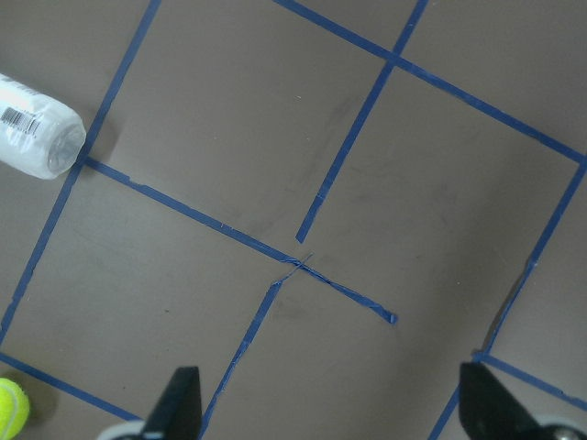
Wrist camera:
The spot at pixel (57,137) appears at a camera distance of 38.8 cm.
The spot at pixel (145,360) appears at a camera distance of 47.0 cm.
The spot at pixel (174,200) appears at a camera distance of 45.3 cm.
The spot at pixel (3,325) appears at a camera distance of 46.4 cm.
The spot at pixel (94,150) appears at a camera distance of 44.8 cm.
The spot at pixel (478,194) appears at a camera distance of 45.5 cm.
